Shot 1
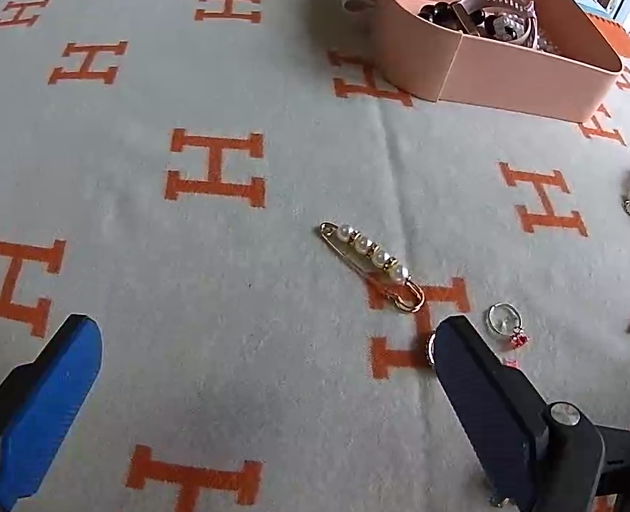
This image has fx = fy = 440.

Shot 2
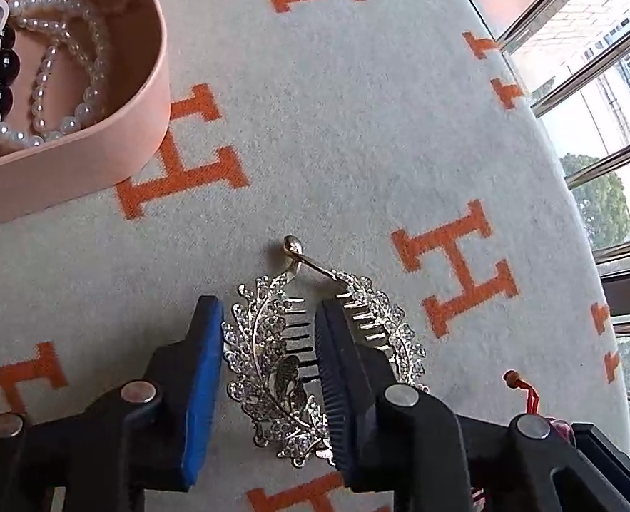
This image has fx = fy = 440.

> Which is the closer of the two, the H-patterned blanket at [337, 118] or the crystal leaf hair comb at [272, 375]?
The crystal leaf hair comb
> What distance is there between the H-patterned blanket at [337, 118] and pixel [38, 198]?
0.114 m
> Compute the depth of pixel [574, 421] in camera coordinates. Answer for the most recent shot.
0.176 m
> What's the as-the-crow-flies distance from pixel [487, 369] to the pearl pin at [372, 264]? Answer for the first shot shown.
0.095 m
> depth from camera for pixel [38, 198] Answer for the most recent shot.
0.122 m
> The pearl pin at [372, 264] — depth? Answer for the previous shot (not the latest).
0.181 m
